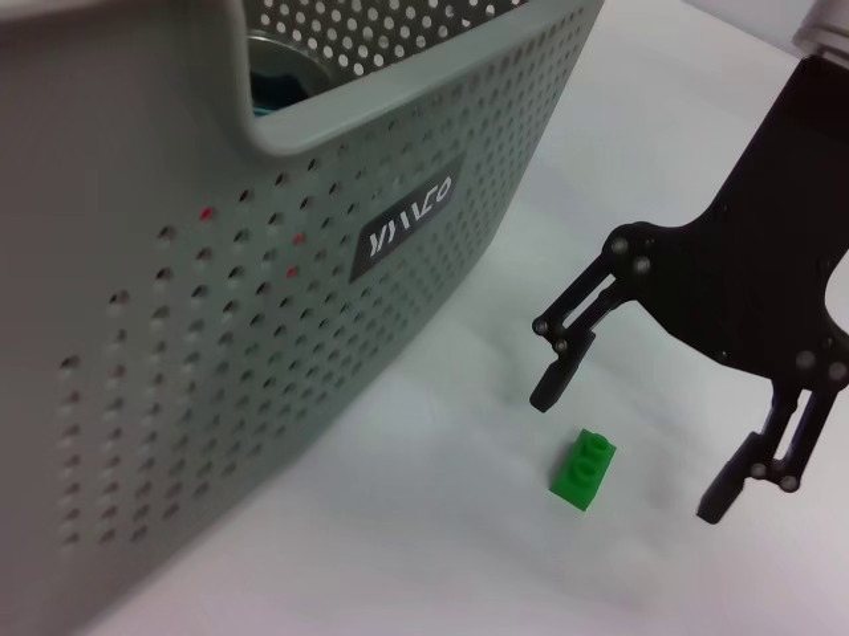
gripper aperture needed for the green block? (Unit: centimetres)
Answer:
1.5 centimeters.
